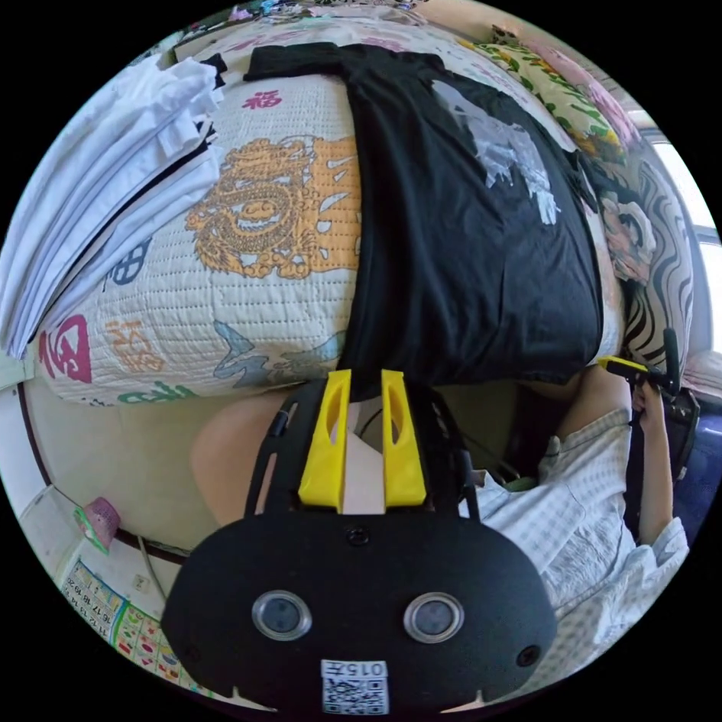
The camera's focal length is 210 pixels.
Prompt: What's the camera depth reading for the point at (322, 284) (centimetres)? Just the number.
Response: 16.7

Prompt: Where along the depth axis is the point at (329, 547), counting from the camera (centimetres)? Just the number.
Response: 4.1

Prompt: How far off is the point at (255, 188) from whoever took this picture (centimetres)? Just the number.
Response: 14.6

